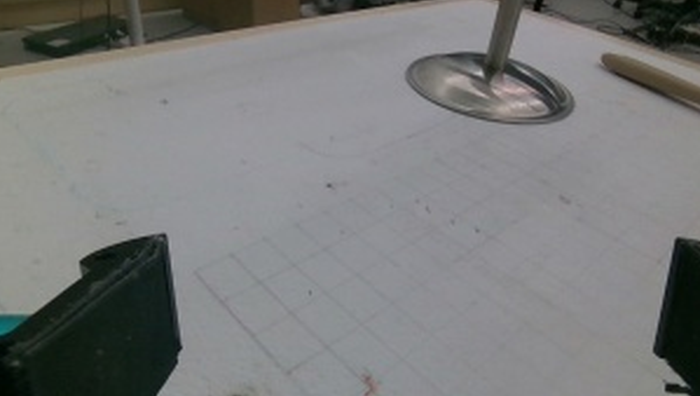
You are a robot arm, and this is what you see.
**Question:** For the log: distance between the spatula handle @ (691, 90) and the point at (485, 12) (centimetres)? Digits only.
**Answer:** 28.9

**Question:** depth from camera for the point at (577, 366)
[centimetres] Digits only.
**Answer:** 20.8

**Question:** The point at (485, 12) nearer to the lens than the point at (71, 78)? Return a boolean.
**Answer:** false

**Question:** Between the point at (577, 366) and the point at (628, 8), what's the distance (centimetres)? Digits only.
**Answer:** 399.6

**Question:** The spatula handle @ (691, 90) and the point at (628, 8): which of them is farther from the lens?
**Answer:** point at (628, 8)

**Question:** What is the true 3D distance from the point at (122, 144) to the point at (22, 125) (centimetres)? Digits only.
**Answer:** 6.8

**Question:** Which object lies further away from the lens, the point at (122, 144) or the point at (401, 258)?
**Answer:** point at (122, 144)

